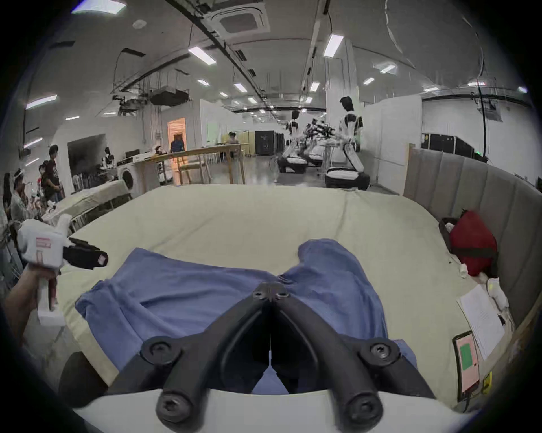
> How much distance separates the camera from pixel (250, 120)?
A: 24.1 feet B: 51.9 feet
A
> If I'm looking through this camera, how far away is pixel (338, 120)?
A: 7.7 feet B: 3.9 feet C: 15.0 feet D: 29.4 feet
C
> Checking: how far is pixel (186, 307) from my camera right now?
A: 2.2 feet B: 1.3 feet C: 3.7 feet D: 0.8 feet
D
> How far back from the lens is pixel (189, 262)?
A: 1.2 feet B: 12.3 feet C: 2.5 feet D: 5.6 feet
A
